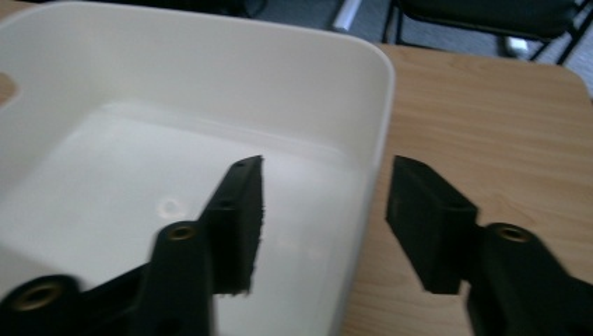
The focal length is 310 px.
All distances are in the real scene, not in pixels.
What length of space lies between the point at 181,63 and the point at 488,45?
1.479m

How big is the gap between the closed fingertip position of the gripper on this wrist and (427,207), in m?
0.042

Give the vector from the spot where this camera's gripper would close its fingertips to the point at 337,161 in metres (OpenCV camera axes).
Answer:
(0.024, -0.011, 0.130)

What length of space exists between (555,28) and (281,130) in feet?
2.399

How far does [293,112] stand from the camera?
23.4cm

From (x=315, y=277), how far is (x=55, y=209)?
0.206 m

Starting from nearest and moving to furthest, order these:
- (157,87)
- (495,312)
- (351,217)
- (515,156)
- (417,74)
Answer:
1. (495,312)
2. (351,217)
3. (515,156)
4. (157,87)
5. (417,74)

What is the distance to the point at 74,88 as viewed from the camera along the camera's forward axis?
0.265 meters

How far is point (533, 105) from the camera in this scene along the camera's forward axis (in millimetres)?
266

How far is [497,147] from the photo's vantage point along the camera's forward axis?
24.2 cm

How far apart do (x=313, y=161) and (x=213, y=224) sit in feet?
0.576

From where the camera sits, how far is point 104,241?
215 mm

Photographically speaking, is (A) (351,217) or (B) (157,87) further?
(B) (157,87)

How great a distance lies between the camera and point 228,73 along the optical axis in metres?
0.228

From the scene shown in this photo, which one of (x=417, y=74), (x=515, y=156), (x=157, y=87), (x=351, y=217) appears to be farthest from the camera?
(x=417, y=74)

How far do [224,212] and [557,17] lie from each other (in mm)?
865

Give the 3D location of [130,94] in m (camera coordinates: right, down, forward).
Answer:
(-0.154, -0.068, 0.283)

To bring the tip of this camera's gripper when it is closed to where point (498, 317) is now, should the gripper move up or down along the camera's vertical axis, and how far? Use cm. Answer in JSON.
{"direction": "down", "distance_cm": 2.3}

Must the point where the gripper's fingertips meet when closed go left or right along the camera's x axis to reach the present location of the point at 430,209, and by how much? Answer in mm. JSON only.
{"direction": "right", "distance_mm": 25}

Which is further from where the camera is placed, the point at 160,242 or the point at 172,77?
the point at 172,77

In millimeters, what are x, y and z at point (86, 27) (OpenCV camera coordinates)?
(-166, -111, 238)

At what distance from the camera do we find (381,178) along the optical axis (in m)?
0.231

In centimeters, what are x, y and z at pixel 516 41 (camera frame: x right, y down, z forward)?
(92.3, -52.8, 126.0)

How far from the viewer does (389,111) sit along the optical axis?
14.4cm

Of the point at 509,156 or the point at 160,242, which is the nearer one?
the point at 160,242

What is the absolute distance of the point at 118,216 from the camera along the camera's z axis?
0.226 metres

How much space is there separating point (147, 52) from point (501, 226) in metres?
0.259
